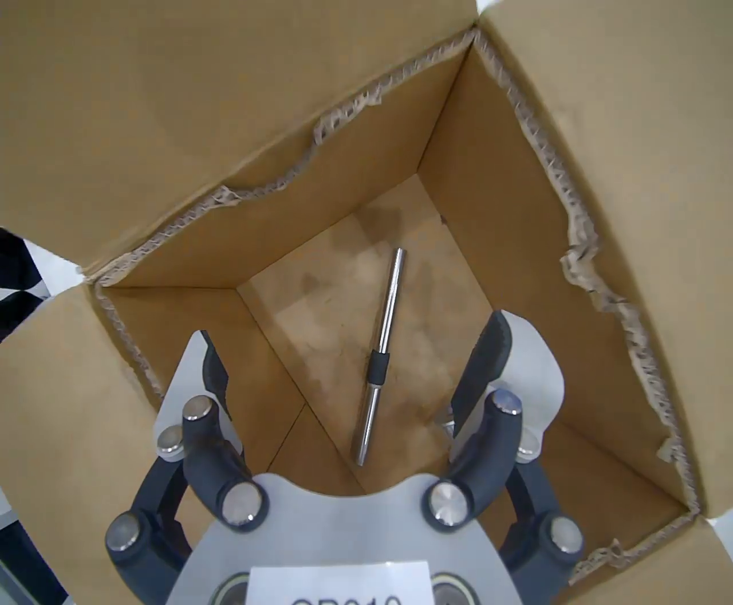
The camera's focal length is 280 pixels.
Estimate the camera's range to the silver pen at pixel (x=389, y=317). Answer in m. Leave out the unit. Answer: 0.269
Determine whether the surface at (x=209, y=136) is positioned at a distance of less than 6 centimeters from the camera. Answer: no
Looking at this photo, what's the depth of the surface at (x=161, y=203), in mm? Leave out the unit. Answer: 129
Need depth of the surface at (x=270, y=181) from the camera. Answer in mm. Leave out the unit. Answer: 151
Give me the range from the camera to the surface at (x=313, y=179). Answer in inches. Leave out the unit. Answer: 6.7
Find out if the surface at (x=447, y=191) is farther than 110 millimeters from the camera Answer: yes
